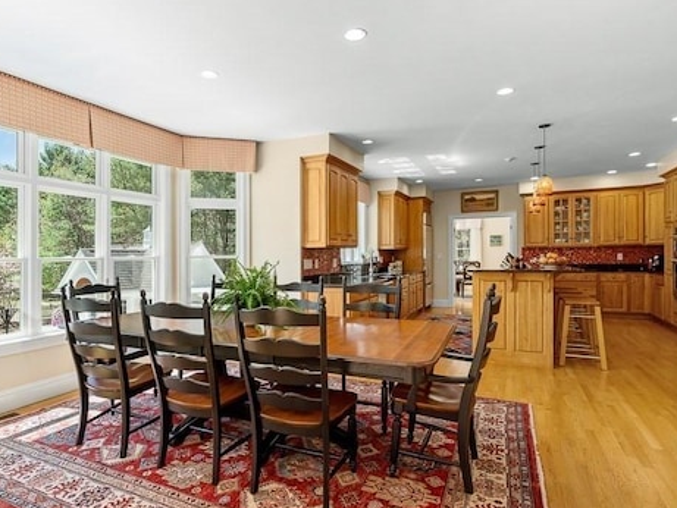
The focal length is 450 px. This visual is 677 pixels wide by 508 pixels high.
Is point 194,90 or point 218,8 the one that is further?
point 194,90

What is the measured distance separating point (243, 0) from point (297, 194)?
9.59 feet

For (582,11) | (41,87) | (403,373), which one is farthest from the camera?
(41,87)

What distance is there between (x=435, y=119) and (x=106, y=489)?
4.20 meters

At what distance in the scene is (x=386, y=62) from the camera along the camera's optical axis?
3.23m

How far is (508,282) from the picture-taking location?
510 cm

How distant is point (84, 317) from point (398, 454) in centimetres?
300

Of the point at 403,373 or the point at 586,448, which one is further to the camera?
the point at 586,448

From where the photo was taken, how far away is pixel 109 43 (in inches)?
109

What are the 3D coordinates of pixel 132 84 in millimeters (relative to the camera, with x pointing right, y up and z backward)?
(-1686, 1388, -3492)

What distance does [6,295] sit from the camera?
3.46m

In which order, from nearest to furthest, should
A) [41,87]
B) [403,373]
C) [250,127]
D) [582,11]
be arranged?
[403,373], [582,11], [41,87], [250,127]

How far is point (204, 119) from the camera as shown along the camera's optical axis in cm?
447

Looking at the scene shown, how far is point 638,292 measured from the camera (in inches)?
333

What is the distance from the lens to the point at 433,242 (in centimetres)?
1033

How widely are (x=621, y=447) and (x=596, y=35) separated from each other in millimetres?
2594

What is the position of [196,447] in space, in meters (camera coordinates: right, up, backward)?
(-0.91, -1.22, -2.77)

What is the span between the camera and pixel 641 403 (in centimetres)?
390

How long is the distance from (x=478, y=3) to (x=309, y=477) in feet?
8.97

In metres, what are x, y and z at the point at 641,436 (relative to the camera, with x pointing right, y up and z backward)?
(1.99, -1.21, -3.21)

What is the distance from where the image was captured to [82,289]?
9.96 feet

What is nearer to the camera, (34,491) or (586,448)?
(34,491)

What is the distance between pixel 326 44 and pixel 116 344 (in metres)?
2.28
